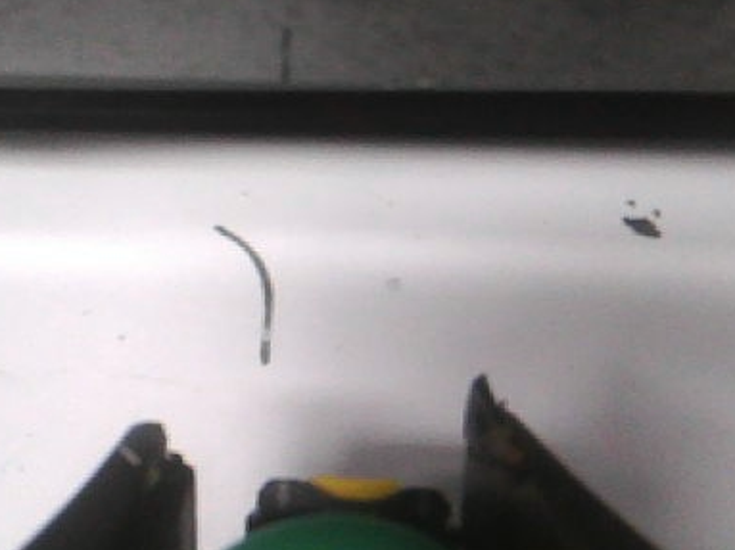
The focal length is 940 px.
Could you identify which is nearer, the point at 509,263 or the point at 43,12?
the point at 43,12

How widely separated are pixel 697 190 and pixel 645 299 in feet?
0.076

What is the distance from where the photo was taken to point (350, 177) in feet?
0.605

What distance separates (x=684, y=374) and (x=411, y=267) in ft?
0.173

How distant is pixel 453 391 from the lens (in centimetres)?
17.7

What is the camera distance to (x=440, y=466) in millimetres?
175

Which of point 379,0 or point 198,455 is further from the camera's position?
point 198,455

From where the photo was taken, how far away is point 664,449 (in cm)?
17.5

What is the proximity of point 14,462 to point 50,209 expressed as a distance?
49 mm

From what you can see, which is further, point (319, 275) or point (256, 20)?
point (319, 275)

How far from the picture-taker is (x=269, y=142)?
186 millimetres

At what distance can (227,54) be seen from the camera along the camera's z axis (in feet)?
0.378

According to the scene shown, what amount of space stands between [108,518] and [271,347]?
92 mm

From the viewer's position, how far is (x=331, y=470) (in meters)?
0.175

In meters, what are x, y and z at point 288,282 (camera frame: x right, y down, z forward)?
(-0.015, 0.001, 0.181)

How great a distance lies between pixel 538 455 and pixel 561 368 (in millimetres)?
78

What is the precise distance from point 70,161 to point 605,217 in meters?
0.105

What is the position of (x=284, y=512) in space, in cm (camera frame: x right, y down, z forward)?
(-0.9, 2.5, 9.9)

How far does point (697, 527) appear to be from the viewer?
0.569 ft

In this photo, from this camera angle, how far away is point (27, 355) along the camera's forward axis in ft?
0.588

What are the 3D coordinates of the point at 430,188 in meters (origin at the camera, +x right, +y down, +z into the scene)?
(0.012, -0.017, 0.184)
